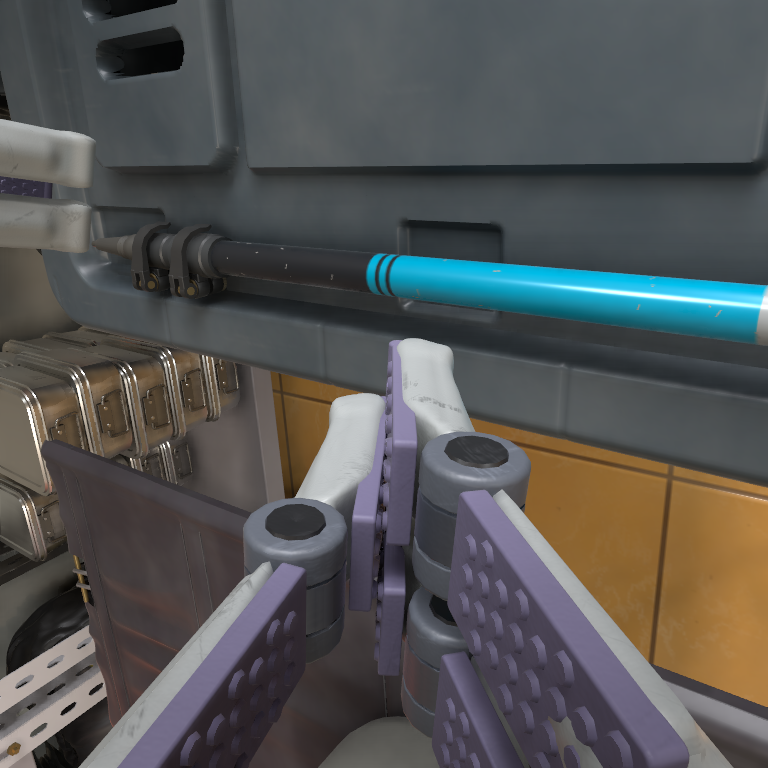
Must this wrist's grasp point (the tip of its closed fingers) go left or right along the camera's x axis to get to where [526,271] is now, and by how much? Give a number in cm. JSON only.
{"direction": "right", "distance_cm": 5.4}

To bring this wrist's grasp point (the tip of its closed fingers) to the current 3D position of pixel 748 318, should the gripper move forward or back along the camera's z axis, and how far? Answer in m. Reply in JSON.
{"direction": "forward", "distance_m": 0.070}

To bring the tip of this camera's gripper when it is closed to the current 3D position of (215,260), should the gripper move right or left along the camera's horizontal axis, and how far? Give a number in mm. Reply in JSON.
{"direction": "left", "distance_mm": 93}

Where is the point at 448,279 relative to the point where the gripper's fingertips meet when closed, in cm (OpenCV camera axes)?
(2.6, -5.9, 13.5)

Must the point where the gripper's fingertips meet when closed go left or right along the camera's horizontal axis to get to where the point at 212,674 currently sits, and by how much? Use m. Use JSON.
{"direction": "left", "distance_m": 0.018}

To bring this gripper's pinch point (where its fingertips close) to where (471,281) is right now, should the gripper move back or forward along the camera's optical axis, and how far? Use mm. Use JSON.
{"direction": "forward", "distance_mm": 128}

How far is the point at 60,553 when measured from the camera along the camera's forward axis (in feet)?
3.673

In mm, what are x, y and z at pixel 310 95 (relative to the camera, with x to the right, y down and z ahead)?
(-35, -137, 306)

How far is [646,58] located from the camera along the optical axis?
0.221m

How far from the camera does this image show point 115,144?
394 millimetres

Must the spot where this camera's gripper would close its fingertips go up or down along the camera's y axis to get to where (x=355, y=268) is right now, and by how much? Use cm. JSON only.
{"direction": "up", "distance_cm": 6.9}

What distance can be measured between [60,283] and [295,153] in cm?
24.7

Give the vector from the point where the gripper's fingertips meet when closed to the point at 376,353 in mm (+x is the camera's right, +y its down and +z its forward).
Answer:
(-4, -32, 186)

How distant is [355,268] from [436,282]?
0.045m

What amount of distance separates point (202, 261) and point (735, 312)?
0.266 metres

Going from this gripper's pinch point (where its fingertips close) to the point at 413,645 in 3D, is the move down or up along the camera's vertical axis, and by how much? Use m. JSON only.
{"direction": "down", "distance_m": 0.022}

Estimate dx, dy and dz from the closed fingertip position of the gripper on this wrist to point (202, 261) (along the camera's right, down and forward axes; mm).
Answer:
(-101, -85, 229)

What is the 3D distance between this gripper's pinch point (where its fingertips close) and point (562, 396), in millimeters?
154

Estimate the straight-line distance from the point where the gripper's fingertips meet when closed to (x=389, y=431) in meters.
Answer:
0.029

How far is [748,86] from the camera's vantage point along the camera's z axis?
206 millimetres
